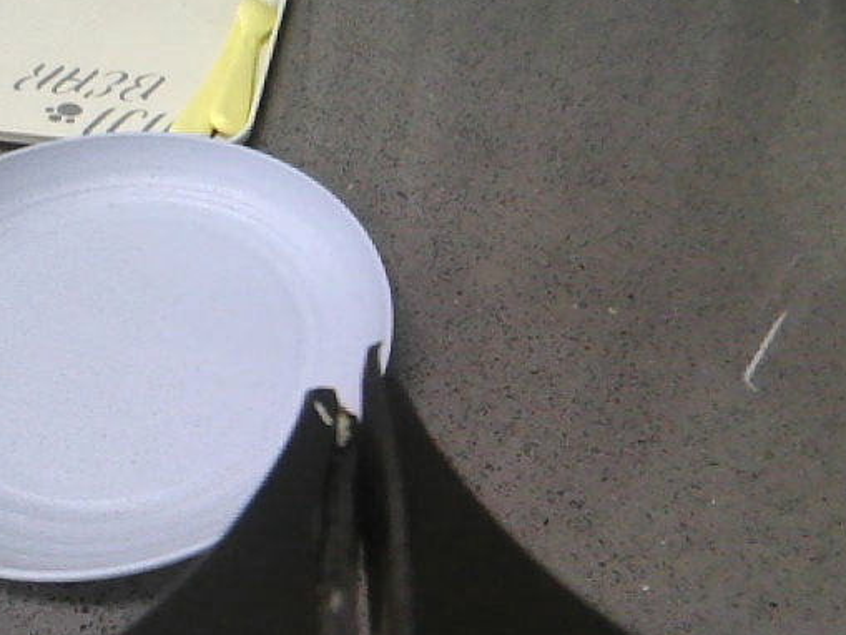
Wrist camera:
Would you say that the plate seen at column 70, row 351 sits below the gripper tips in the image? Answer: no
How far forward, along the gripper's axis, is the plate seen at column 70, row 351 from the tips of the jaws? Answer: 21 cm
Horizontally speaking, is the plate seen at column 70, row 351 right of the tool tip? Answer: no
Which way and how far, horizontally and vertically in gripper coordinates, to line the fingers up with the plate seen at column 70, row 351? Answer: 12 cm left, then 10 cm down
